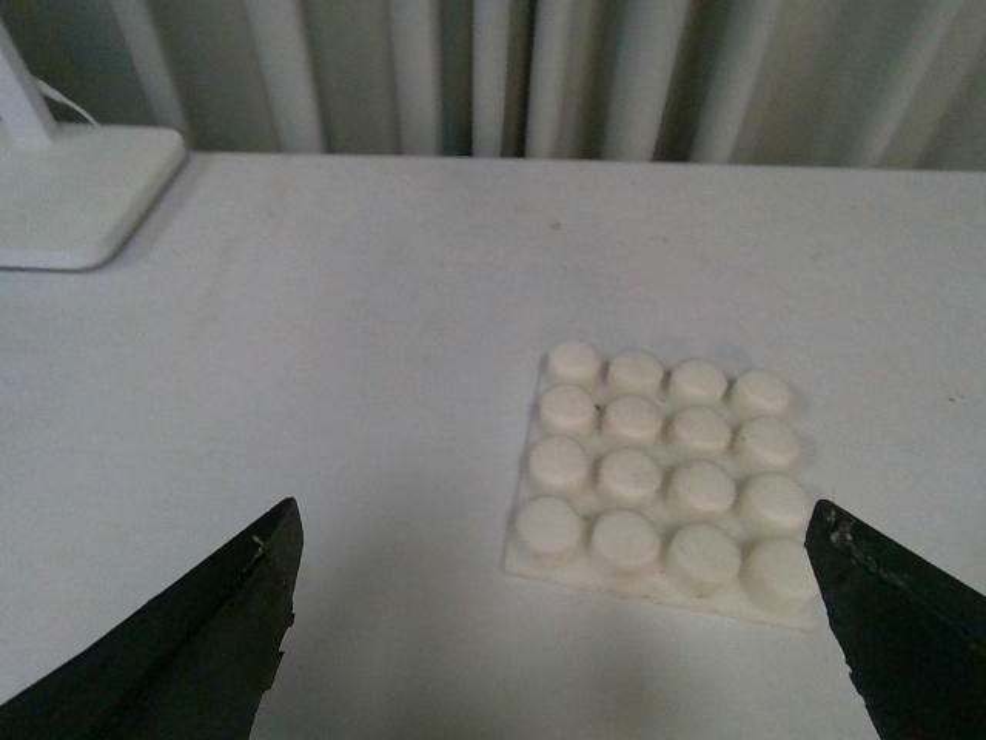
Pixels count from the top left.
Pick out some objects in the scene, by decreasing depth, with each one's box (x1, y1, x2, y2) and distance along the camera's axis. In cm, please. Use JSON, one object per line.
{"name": "white monitor stand", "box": [0, 22, 185, 270], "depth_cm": 41.6}
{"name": "white studded square block", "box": [504, 341, 818, 631], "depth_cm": 27.9}

